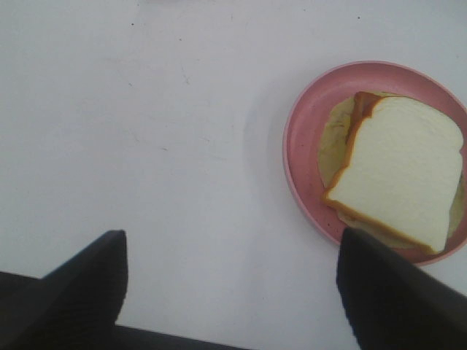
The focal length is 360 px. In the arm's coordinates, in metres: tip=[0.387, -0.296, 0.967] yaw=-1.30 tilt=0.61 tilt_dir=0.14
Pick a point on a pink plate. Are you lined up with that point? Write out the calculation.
Pink plate: pixel (368, 76)
Spot straight below the gripper: (204, 251)
Offset right in the image ≈ 0.171 m
Offset up in the image ≈ 0.184 m
Image right, in the arm's axes = (cos(yaw), sin(yaw)) = (cos(-1.30), sin(-1.30)) = (0.267, -0.964)
Image up, in the arm's axes = (-sin(yaw), cos(yaw)) = (0.964, 0.267)
Move = offset right × image right + offset up × image up = 0.171 × (0.267, -0.964) + 0.184 × (0.964, 0.267) = (0.223, -0.116) m
Goal = tip + move = (0.387, -0.296) + (0.223, -0.116) = (0.610, -0.412) m
Distance to move = √(0.223² + (-0.116)²) = 0.251 m
Lined up (within 0.02 m)? 0.251 ≥ 0.02, so no
